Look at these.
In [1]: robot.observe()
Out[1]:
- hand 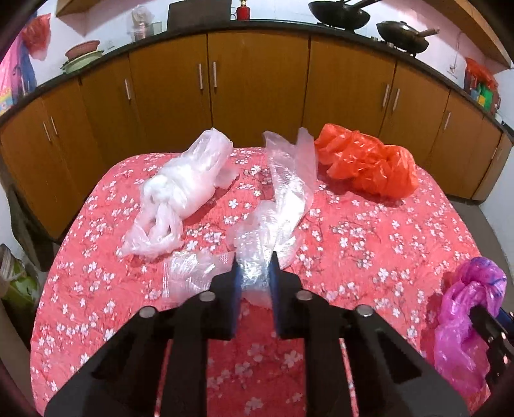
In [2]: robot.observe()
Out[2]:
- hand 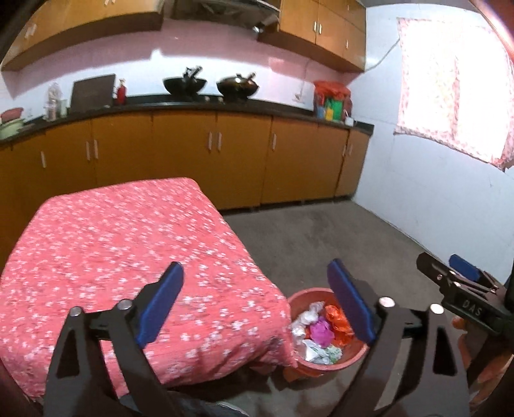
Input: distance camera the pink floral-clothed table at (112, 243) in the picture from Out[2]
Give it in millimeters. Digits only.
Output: 292
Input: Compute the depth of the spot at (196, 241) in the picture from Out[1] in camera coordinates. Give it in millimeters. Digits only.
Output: 159
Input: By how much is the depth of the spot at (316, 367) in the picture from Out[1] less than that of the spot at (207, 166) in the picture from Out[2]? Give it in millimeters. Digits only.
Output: 1139
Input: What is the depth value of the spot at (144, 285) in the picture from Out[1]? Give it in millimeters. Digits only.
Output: 128
